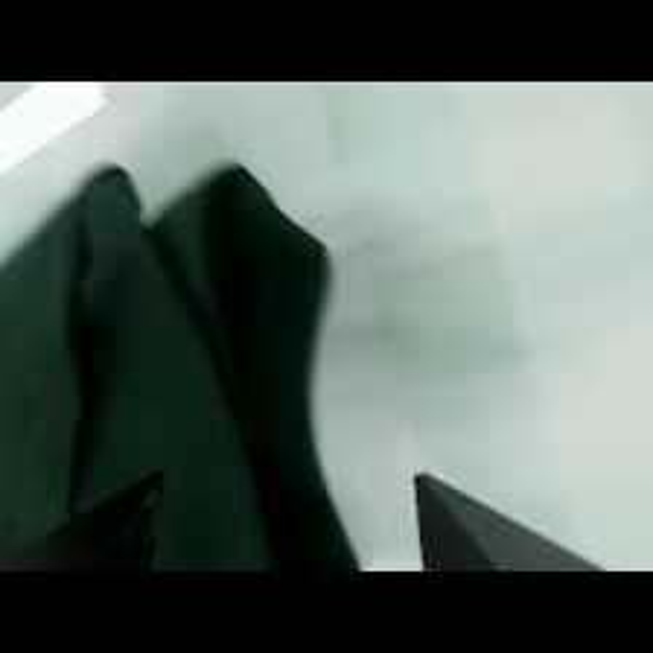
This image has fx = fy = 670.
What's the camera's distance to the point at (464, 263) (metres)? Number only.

0.198

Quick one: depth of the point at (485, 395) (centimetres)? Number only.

19.8

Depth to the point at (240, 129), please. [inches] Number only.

9.0

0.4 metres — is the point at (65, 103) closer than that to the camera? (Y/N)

Y

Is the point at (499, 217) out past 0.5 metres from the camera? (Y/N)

N

